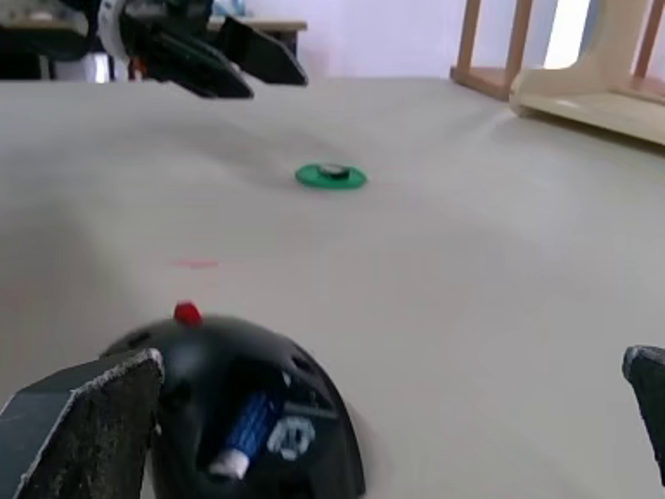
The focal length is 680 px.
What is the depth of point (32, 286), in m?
0.304
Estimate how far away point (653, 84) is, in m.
0.862
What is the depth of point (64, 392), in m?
0.074
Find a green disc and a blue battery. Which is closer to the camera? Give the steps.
Green disc: at (342, 177), depth: about 45.9 cm
Blue battery: at (262, 409), depth: about 19.8 cm
Depths: 19.8 < 45.9
Answer: blue battery
